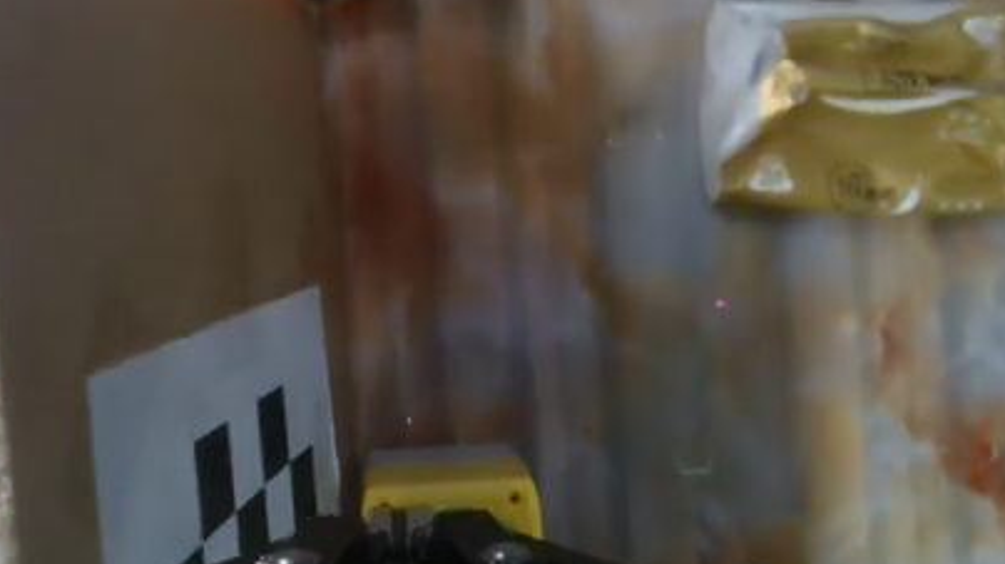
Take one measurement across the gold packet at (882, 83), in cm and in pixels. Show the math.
Actual size ~ 8.9 cm
Opposite edges: (881, 214), (884, 8)
Size in the image = sqrt((884 - 881)**2 + (214 - 8)**2) = 206 px
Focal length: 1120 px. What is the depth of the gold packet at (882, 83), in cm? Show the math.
Depth = focal length * actual size / size in the image = 1120 * 8.9 / 206 = 48.4 cm
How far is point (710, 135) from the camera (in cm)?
48.2
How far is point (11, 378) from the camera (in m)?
0.231
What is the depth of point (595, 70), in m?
0.507
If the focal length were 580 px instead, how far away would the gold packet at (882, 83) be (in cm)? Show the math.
Depth = focal length * actual size / size in the image = 580 * 8.9 / 206 = 25.1 cm
